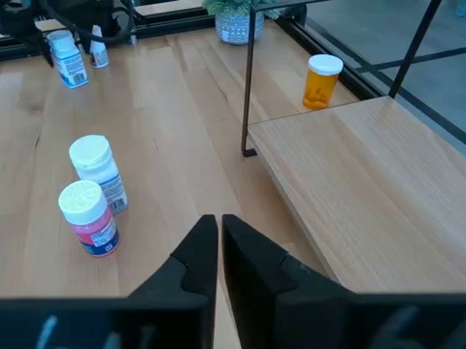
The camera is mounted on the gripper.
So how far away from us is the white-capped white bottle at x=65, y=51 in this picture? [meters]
I'd estimate 0.505 meters.
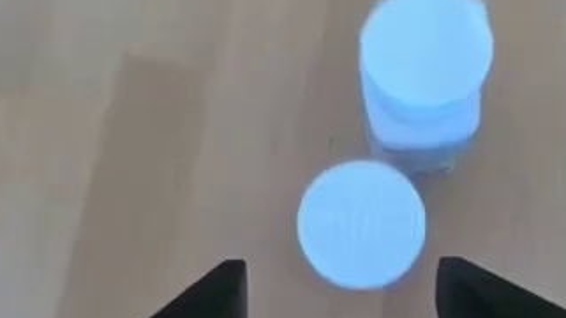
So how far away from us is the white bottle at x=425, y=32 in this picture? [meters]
I'd estimate 0.169 meters.
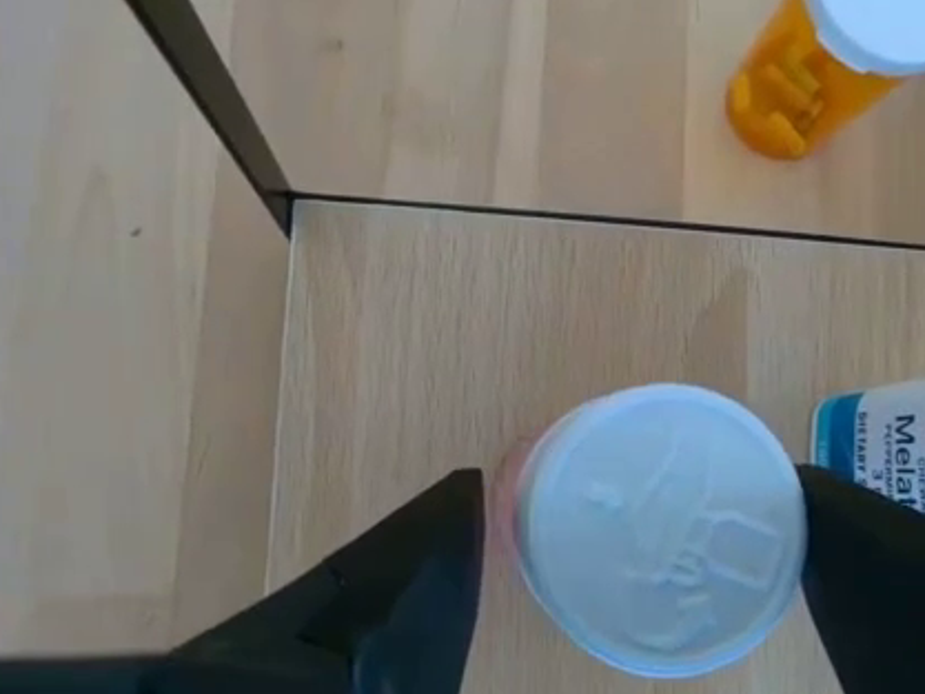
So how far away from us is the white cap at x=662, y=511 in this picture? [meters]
I'd estimate 0.091 meters.
